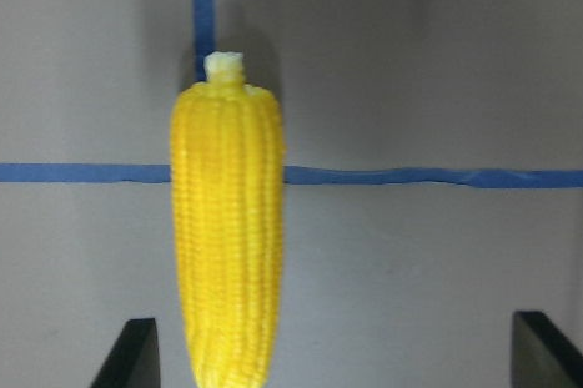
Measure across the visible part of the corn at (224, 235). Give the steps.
Actual size ≈ 4.9 cm
Edge pixels: (175, 235), (282, 235)
Size in the image = 282 - 175 = 107 px
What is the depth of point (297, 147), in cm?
29.2
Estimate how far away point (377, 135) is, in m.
0.292
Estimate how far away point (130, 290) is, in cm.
30.6
